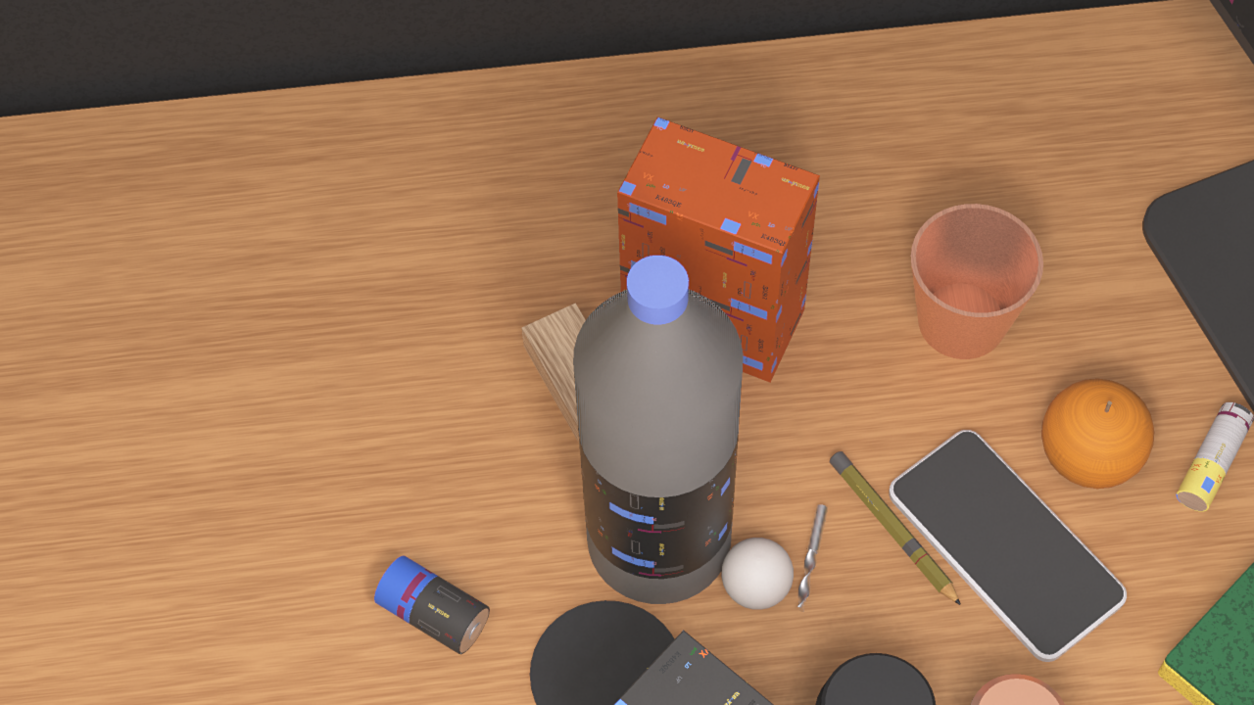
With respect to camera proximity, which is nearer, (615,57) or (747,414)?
(747,414)

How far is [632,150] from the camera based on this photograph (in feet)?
4.845

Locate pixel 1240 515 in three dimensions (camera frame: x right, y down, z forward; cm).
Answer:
(37.5, 10.0, 134.4)

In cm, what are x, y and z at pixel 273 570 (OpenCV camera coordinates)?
(-21.5, 13.2, 133.7)

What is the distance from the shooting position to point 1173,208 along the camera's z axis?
1.437m

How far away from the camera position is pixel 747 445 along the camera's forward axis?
1372 millimetres

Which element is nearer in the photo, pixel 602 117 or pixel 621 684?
pixel 621 684

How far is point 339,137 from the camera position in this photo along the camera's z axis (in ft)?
4.873

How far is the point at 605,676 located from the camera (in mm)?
1297

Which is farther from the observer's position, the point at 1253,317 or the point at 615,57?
the point at 615,57

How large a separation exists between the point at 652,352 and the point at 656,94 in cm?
44.4

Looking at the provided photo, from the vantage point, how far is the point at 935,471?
135.2 centimetres

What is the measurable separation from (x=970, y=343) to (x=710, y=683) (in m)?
0.350

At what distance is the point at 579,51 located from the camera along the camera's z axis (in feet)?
5.035

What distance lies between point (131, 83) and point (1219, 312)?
0.742 metres

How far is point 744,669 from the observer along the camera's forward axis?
4.272 ft

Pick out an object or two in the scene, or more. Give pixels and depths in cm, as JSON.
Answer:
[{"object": "battery", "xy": [1215, 456], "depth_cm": 134.0}]

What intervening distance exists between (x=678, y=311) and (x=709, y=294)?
0.256 metres
